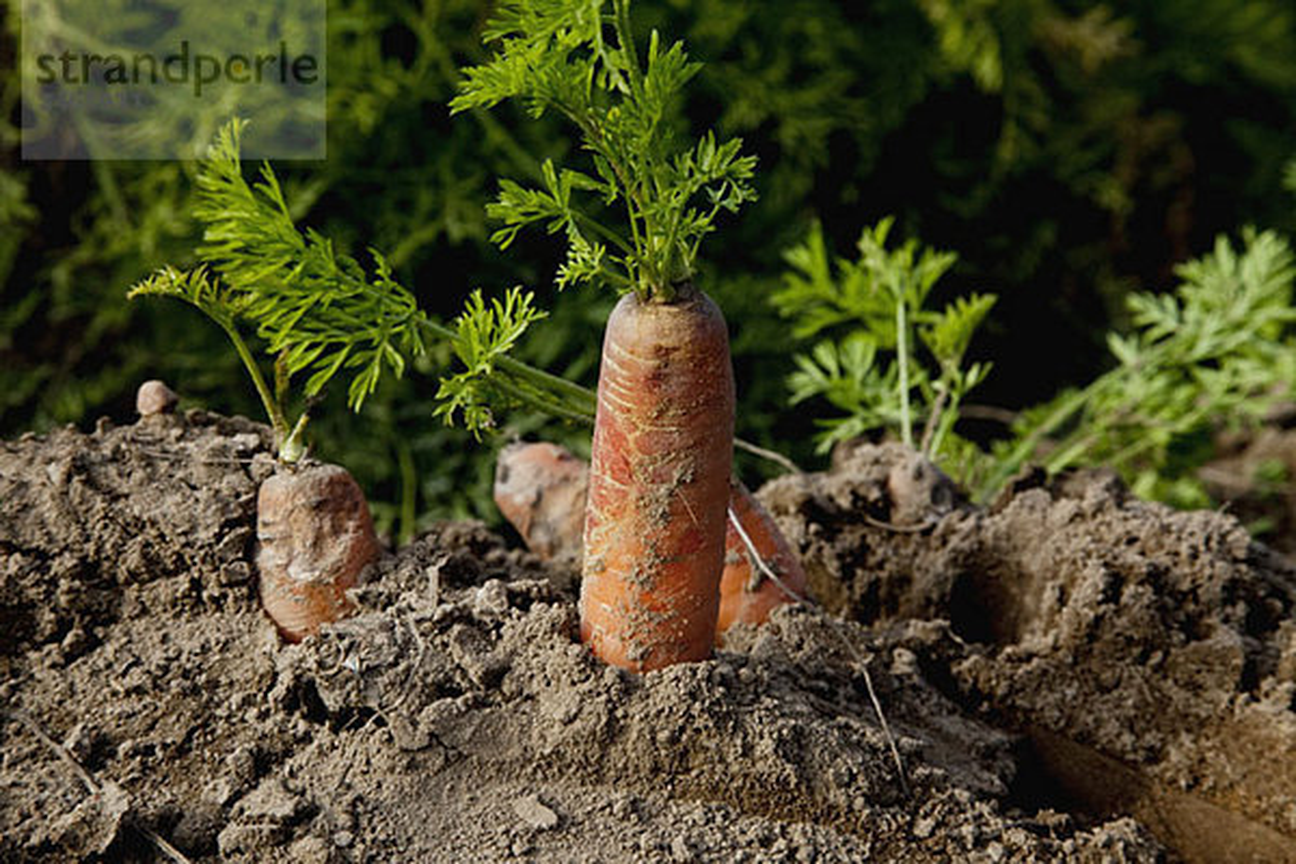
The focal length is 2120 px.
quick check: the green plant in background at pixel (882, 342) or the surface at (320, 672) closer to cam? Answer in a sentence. In the depth comparison of the green plant in background at pixel (882, 342) and the surface at (320, 672), the closer one is the surface at (320, 672).
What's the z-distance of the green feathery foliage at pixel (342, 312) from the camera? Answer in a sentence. The camera sees the green feathery foliage at pixel (342, 312) at a depth of 58.7 cm.
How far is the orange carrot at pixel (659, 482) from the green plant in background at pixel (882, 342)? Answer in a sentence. The vector from the orange carrot at pixel (659, 482) to the green plant in background at pixel (882, 342) has a length of 24.7 cm.
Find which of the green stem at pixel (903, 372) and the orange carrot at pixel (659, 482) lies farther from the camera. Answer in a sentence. Comparing how far the green stem at pixel (903, 372) and the orange carrot at pixel (659, 482) are from the camera, the farther is the green stem.
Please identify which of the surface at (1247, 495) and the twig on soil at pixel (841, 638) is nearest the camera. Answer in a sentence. When the surface at (1247, 495) and the twig on soil at pixel (841, 638) are compared by distance to the camera, the closer is the twig on soil at pixel (841, 638).
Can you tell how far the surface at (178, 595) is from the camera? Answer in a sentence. The surface at (178, 595) has a depth from the camera of 61.3 cm.
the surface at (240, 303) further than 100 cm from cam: no
